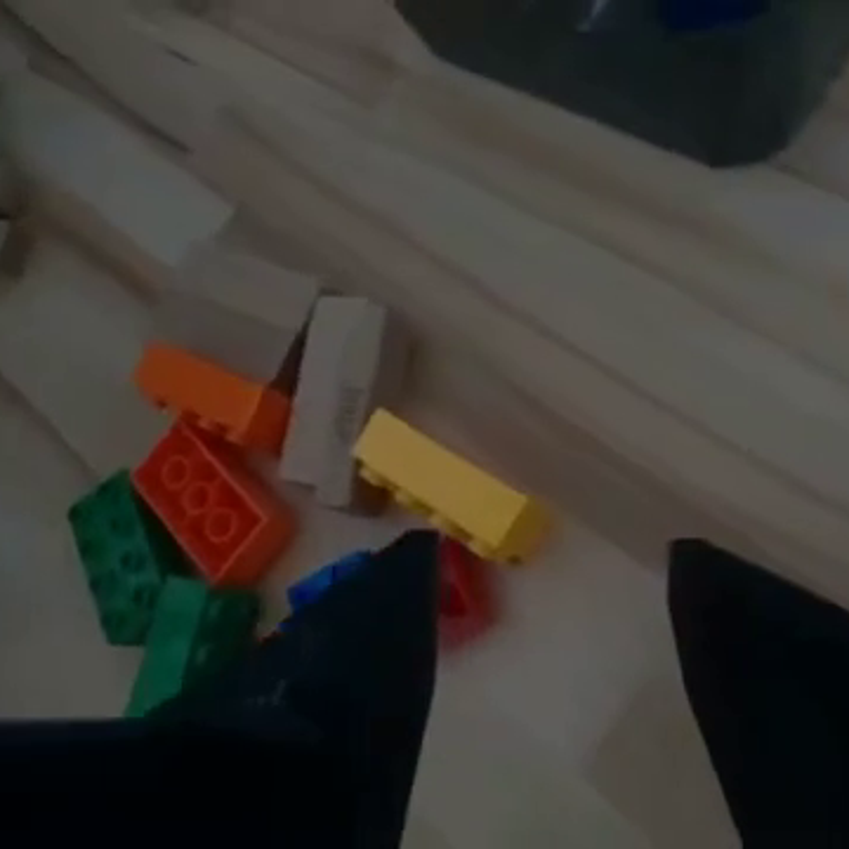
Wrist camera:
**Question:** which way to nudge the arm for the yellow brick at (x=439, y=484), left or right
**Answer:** The answer is left.

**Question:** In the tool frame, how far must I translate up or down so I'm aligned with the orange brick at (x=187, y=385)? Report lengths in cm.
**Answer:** Move the gripper 3.3 cm down.

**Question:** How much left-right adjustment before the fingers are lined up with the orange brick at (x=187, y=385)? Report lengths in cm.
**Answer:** Around 13.1 cm to the left.

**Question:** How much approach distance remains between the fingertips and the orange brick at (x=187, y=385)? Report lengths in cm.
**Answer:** I'd say 19.1 cm.

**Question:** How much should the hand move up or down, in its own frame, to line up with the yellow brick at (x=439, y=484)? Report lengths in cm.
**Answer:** Move 5.0 cm down.

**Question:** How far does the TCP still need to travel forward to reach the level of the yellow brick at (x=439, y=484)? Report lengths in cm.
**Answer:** About 13.4 cm along the axis.

